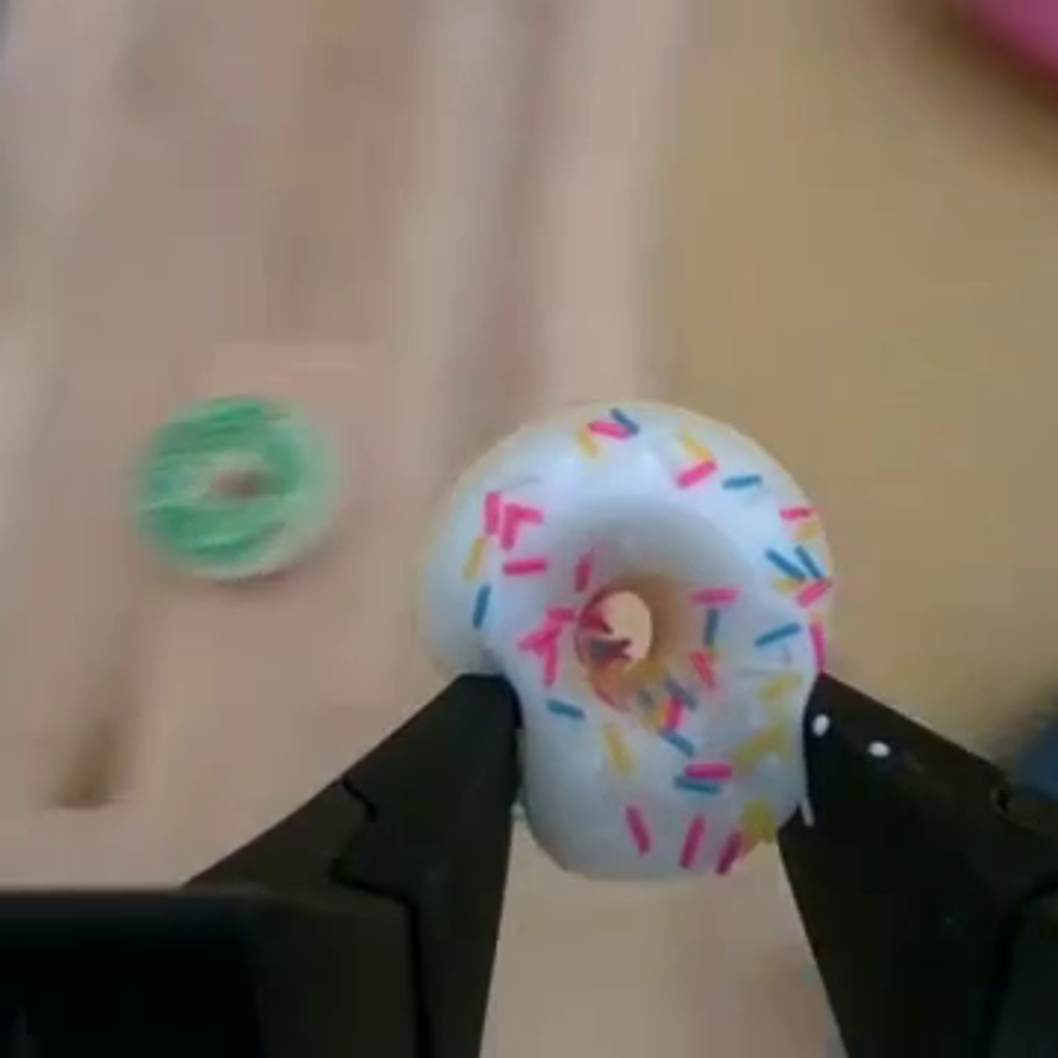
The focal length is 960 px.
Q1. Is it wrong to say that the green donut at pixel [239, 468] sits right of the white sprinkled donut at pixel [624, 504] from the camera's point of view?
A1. yes

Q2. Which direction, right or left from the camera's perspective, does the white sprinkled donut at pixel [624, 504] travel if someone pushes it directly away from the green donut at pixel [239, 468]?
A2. right

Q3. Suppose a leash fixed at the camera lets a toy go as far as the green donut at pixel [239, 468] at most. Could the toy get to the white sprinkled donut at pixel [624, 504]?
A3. yes

